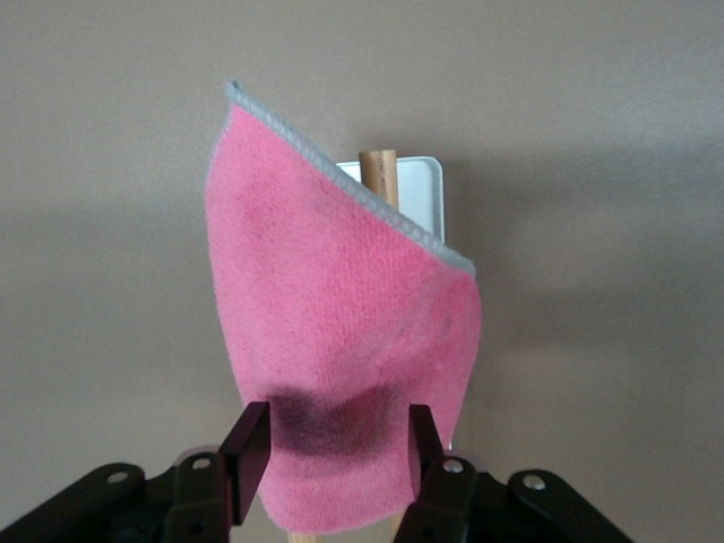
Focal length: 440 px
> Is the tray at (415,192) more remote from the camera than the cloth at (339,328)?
yes
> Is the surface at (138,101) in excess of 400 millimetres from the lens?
no
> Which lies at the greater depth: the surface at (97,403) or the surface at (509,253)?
the surface at (97,403)
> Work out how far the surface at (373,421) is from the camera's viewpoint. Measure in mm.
164 millimetres
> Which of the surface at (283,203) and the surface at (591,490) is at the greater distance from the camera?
the surface at (591,490)
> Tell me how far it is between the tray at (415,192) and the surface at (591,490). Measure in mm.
232 millimetres
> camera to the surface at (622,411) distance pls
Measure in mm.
279 millimetres
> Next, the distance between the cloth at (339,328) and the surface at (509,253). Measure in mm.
162 millimetres
